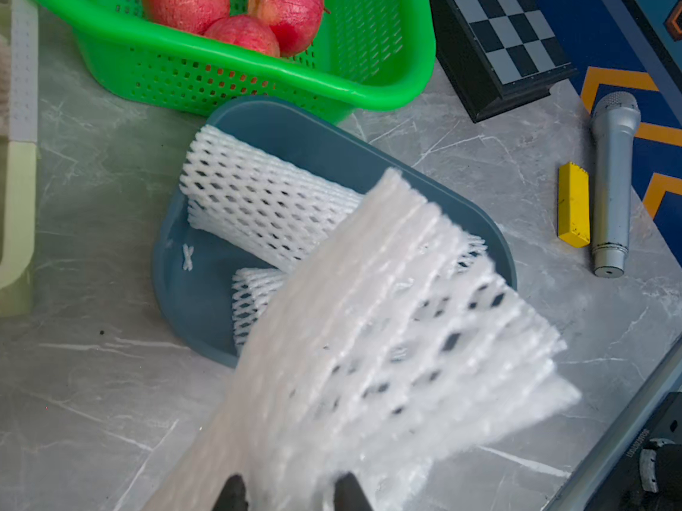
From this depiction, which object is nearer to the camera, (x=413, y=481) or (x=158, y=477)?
(x=413, y=481)

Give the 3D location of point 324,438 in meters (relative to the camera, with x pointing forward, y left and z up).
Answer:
(0.091, 0.004, -0.040)

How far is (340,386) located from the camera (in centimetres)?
9.5

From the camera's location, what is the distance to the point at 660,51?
564 mm

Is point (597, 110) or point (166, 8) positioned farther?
point (597, 110)

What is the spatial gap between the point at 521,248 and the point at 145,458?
382 millimetres

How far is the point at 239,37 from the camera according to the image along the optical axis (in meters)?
0.270

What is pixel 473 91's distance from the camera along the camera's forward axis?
454 mm

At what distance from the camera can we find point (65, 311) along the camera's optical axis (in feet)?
0.719

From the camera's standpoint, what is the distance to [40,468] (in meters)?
0.192

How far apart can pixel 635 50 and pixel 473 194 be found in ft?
1.149

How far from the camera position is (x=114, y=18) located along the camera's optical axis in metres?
0.187

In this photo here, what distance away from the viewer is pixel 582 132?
0.557 meters

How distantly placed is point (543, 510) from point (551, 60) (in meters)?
0.439

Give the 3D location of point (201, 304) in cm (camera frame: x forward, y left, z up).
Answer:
(25.4, 9.4, -3.1)

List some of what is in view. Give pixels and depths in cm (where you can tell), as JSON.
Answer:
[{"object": "silver microphone", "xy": [613, 178], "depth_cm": 49.5}, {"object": "small yellow block", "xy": [573, 203], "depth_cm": 47.1}, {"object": "blue tray", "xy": [192, 289], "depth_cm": 25.4}, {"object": "empty white foam net", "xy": [384, 337]}]

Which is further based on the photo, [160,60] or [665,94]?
[665,94]

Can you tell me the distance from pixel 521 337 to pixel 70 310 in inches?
9.33
